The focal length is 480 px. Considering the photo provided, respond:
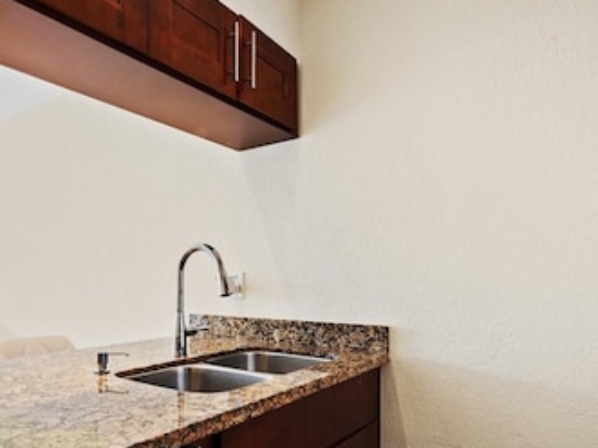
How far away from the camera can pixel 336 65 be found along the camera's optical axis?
2200 mm

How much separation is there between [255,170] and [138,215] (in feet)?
2.66

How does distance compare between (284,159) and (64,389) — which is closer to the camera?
(64,389)

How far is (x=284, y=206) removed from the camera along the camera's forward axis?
7.27 ft

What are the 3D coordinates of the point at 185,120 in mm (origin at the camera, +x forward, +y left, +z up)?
(1892, 459, 400)

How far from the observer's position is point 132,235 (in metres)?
2.65

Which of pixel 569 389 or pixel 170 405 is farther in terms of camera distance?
pixel 569 389

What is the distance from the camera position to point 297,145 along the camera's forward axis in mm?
2221

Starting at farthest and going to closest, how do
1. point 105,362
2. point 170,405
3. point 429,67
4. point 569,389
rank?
point 429,67
point 569,389
point 105,362
point 170,405

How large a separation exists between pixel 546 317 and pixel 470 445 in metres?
0.52

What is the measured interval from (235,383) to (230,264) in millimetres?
778

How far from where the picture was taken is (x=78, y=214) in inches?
116

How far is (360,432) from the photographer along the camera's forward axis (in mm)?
1710

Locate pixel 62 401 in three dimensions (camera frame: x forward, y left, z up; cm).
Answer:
(100, 55, -41)

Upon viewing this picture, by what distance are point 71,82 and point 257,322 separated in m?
1.27

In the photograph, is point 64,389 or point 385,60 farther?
point 385,60

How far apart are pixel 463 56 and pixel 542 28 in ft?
0.80

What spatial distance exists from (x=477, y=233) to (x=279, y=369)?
0.91m

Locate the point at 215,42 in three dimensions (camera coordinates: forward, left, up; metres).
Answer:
(1.68, 0.30, 0.61)

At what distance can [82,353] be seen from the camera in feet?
5.51

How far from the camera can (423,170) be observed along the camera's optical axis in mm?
1975

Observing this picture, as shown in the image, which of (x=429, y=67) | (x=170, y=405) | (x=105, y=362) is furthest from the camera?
(x=429, y=67)

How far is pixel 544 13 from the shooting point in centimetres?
185
